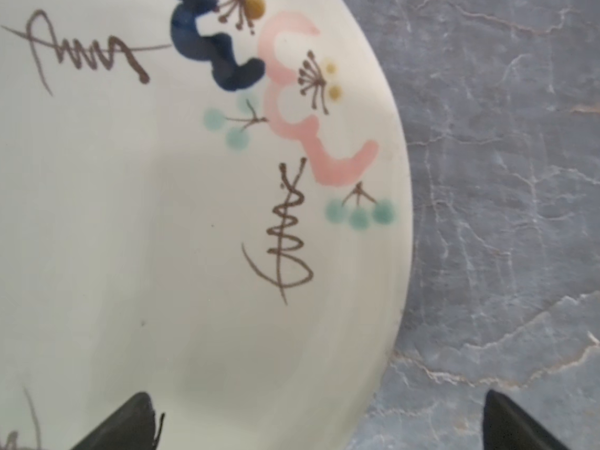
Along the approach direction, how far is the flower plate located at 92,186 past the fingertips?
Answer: About 4.0 centimeters, forward only.
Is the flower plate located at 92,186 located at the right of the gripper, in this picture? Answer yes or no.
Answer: No.
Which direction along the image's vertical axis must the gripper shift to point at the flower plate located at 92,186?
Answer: Up, in the camera frame.
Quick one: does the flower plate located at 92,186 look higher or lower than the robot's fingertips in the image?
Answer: The flower plate located at 92,186 is higher in the image.
